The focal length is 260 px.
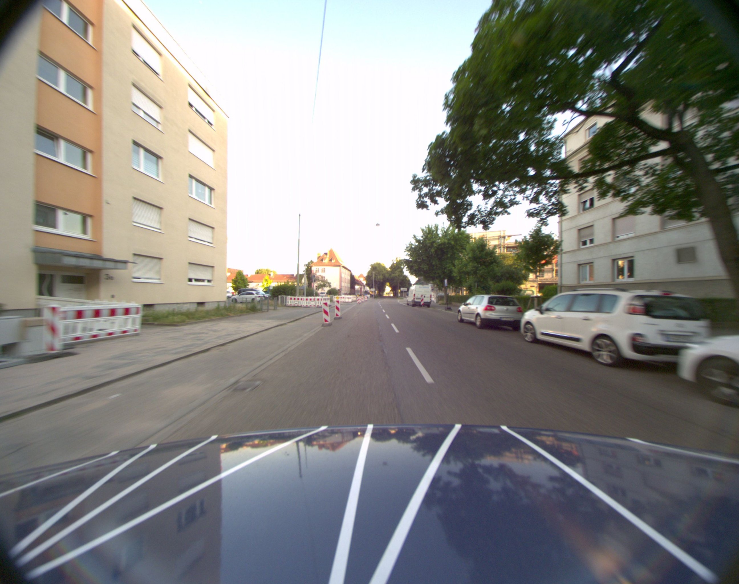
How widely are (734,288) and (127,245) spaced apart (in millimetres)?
21987

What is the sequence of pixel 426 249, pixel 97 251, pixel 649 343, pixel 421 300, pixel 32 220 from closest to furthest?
1. pixel 649 343
2. pixel 32 220
3. pixel 97 251
4. pixel 421 300
5. pixel 426 249

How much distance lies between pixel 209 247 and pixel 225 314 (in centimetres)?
510

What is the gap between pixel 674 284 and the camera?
1528 cm

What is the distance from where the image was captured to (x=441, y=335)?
9966 mm

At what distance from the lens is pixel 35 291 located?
9.11 metres

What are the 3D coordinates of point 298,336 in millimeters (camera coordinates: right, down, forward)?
(-2904, 1670, 10337)

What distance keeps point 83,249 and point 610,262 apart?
3107 centimetres

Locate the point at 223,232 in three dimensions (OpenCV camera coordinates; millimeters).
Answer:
(-11078, -4653, 19464)

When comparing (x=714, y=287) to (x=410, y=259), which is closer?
(x=714, y=287)

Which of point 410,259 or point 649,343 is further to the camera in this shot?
point 410,259

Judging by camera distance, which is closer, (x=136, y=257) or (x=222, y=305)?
(x=136, y=257)

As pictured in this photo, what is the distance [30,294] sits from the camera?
355 inches

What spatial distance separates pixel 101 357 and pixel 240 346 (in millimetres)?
3202

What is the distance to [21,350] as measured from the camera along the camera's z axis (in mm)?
5897

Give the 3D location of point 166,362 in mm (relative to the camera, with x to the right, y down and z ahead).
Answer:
(-4906, 1602, 6210)

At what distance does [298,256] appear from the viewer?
1124 inches

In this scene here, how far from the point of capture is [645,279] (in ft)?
55.5

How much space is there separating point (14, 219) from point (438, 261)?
32.8 m

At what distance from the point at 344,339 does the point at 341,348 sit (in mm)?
1535

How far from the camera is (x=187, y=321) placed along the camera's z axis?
12755 mm

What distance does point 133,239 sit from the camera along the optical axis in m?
12.6

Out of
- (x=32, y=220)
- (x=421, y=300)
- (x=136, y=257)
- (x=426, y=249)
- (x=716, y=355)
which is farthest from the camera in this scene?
(x=426, y=249)
